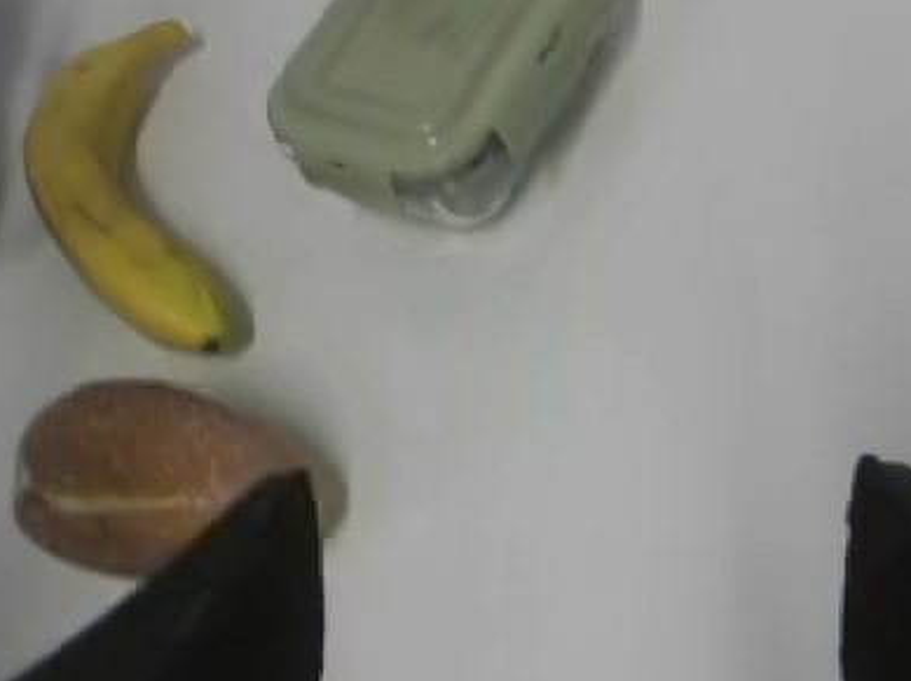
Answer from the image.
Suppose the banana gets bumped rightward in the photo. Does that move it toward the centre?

yes

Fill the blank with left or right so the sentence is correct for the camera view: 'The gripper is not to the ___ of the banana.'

left

